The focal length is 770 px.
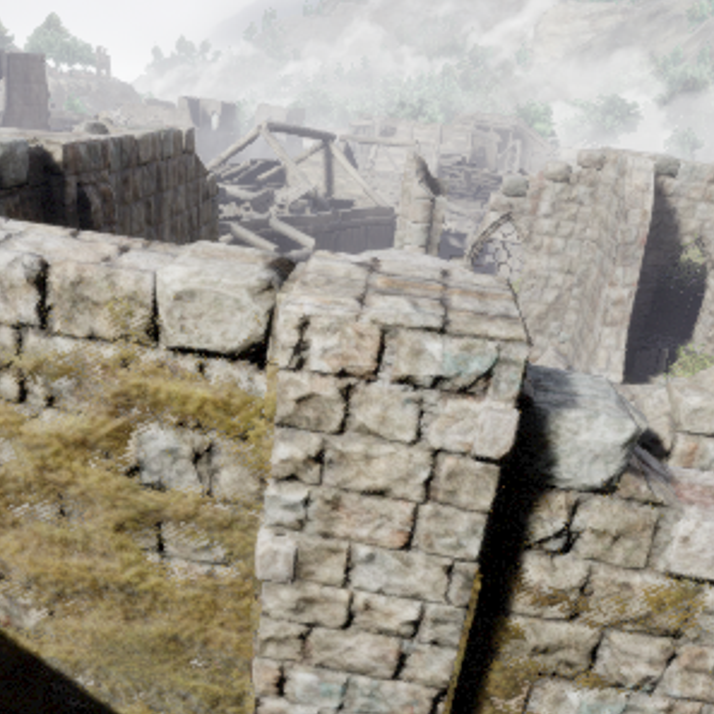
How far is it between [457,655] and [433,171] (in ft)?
187

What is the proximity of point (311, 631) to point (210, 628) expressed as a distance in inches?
33.5

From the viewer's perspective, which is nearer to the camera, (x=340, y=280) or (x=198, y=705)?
(x=340, y=280)

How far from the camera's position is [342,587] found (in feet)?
14.9

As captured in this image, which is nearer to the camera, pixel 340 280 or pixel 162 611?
pixel 340 280

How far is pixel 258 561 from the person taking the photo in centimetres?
447

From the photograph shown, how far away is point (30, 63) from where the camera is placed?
165 ft

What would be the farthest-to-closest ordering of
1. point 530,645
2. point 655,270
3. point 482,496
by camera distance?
1. point 655,270
2. point 530,645
3. point 482,496

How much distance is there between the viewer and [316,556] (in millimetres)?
4475

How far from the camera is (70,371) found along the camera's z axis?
4584 millimetres

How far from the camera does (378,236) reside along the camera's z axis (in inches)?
1568

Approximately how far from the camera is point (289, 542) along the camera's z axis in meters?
4.42

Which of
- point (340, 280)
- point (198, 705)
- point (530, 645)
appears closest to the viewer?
point (340, 280)

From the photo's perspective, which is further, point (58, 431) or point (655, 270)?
point (655, 270)

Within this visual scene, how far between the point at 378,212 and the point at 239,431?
3549cm

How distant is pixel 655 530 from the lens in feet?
15.1

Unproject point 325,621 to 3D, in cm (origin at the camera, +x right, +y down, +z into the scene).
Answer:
(-19, 167, 462)

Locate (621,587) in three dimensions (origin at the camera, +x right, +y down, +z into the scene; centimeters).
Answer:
(167, 147, 475)

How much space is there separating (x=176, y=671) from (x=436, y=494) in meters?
2.48

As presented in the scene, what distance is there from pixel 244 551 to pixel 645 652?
273 centimetres

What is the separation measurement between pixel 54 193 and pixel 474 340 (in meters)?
6.81

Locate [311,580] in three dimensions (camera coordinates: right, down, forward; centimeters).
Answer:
(-28, 138, 453)

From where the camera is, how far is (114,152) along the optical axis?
11.1 metres
